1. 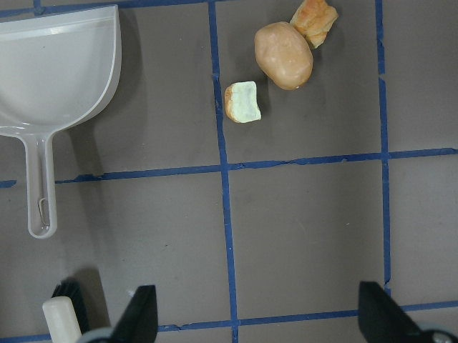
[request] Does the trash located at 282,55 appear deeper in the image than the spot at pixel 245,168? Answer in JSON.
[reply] {"answer": false}
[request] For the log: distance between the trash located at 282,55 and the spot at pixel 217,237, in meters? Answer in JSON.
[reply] {"answer_m": 0.269}
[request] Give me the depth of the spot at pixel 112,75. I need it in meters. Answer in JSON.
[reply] {"answer_m": 0.438}
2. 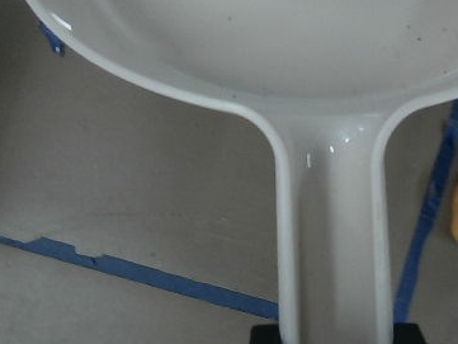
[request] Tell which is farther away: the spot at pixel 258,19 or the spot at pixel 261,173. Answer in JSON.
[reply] {"answer": "spot at pixel 261,173"}
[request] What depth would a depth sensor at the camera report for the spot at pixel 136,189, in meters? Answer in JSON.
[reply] {"answer_m": 0.383}
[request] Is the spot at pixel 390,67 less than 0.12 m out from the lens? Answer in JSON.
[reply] {"answer": false}
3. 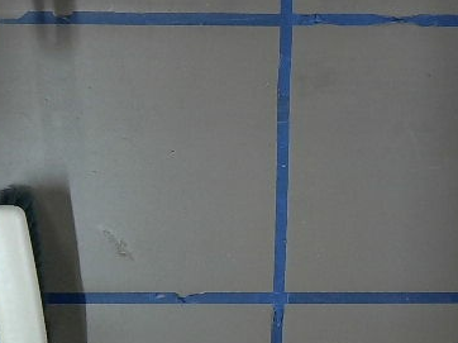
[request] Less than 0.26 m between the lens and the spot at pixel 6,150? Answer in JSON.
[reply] {"answer": false}
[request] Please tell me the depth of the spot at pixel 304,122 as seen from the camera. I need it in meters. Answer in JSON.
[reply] {"answer_m": 0.493}
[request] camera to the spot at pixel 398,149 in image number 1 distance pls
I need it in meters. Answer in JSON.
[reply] {"answer_m": 0.487}
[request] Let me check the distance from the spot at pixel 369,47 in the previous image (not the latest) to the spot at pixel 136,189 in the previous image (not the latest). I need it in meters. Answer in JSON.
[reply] {"answer_m": 0.212}
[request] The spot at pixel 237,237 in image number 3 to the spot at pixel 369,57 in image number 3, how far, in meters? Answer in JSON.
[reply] {"answer_m": 0.188}
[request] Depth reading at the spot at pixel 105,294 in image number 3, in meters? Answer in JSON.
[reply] {"answer_m": 0.516}
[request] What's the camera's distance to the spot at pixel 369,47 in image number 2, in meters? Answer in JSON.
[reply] {"answer_m": 0.211}
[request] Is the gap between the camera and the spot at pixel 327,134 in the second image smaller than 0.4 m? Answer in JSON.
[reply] {"answer": true}
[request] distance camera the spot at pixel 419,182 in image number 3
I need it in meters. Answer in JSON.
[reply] {"answer_m": 0.504}
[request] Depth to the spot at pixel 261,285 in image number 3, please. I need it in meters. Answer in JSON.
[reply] {"answer_m": 0.517}
